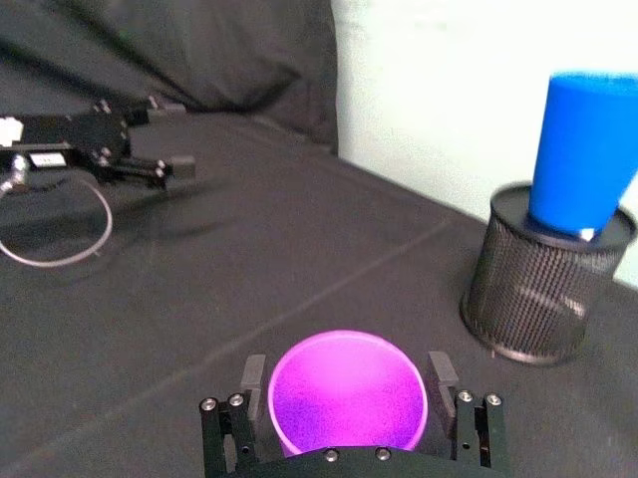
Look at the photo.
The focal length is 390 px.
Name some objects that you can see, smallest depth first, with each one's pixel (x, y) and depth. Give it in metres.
- blue cup: [587, 155], 0.206 m
- black mesh pen holder: [529, 298], 0.246 m

